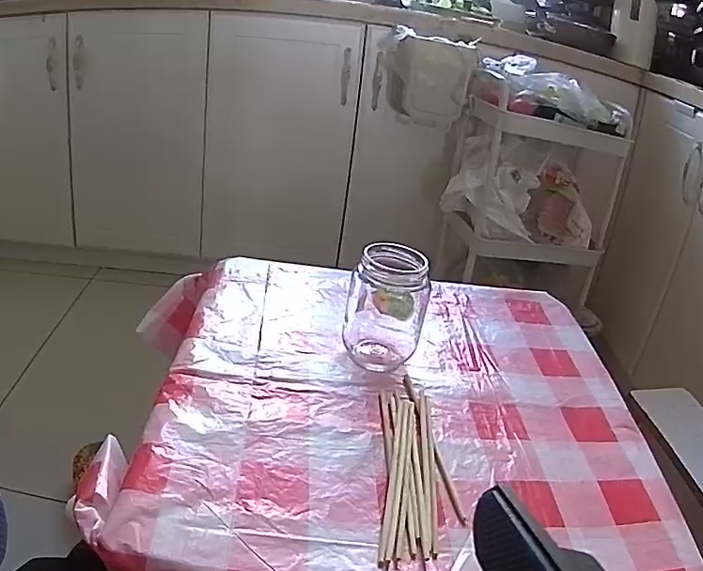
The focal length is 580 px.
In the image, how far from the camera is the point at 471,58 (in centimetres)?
118.1

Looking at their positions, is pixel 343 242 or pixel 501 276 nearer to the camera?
pixel 501 276

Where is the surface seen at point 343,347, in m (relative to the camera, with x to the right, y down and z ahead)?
(-0.008, 0.067, 0.635)

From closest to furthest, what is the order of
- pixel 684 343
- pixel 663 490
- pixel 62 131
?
1. pixel 663 490
2. pixel 684 343
3. pixel 62 131

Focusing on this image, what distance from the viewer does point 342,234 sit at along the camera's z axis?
1.530 meters

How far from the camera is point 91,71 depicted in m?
1.283

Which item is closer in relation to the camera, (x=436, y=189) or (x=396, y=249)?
(x=396, y=249)

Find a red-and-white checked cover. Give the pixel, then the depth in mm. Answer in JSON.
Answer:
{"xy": [260, 469], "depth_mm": 445}

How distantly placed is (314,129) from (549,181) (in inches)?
23.43

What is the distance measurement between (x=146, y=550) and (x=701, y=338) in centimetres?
115.0

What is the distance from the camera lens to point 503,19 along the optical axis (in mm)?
1509

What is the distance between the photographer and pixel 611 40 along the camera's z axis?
4.384 feet

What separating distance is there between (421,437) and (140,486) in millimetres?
253

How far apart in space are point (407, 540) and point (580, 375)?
355 mm

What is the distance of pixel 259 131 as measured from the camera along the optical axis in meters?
1.391

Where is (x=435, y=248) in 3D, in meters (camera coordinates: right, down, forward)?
(0.225, -0.099, 1.530)

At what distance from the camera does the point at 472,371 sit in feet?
2.079

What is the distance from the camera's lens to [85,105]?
1324mm

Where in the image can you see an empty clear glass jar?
(386, 307)
